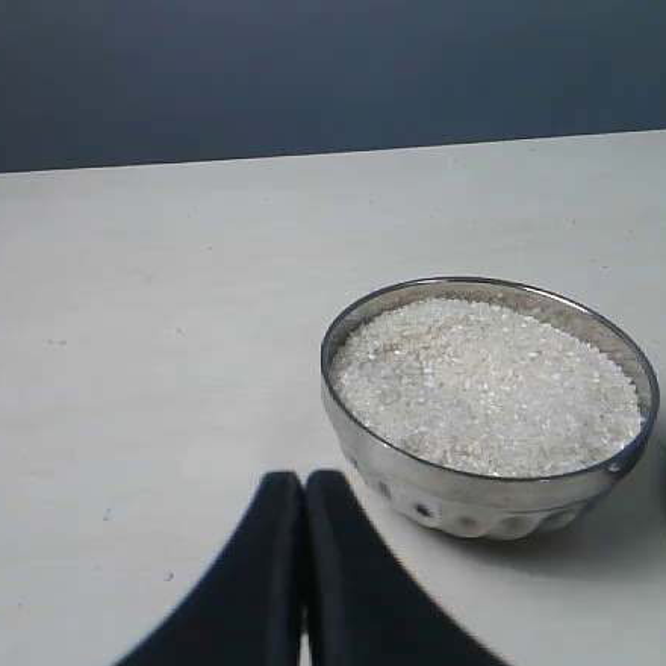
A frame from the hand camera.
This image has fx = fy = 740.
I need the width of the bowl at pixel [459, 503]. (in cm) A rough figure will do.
~13 centimetres
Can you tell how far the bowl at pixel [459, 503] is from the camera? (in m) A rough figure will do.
~0.27 metres
